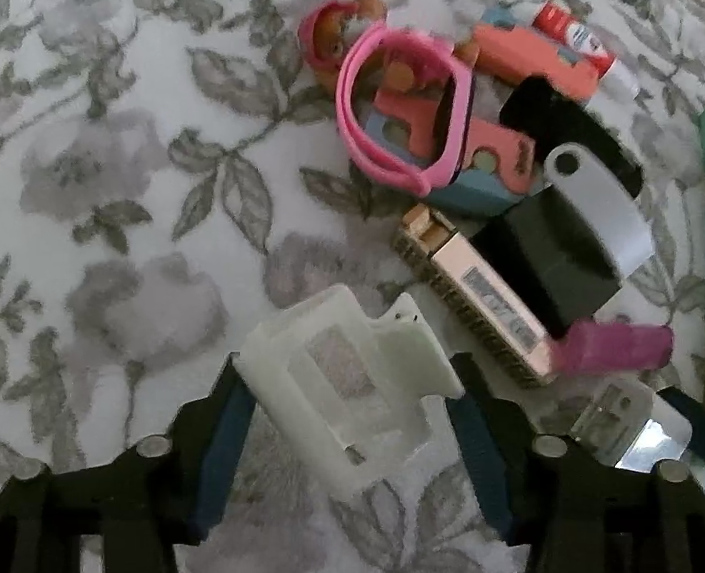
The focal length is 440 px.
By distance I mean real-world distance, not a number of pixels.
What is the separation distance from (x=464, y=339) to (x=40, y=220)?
18.5cm

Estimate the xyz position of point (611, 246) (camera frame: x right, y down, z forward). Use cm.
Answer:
(9.4, -1.3, 13.9)

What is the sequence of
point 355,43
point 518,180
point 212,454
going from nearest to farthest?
point 212,454, point 355,43, point 518,180

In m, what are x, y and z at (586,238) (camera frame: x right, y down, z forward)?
(0.090, -0.017, 0.151)

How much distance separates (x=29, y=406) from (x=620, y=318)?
257 millimetres

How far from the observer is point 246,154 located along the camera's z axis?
0.568ft

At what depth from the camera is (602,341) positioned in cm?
13.7

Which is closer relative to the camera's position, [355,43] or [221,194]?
[355,43]

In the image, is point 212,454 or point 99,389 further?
point 99,389

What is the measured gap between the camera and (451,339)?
0.539ft

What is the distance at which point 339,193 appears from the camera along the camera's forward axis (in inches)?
6.84

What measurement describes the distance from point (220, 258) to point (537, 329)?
4.72 inches

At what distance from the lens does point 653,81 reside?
22.2 cm

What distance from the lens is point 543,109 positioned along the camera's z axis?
168mm

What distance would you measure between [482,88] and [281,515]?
0.209 m

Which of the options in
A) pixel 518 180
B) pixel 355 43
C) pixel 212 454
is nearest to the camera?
pixel 212 454

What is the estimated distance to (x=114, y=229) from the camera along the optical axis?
0.520 ft

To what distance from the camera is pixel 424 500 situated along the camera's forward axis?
149 mm

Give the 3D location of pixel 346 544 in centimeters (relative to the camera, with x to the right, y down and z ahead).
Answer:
(-0.2, 9.4, 14.1)

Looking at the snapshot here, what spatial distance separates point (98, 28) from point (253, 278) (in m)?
0.172

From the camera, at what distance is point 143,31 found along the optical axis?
0.603ft

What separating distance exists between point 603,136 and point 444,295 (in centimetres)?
10.3

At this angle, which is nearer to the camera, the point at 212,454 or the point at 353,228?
the point at 212,454
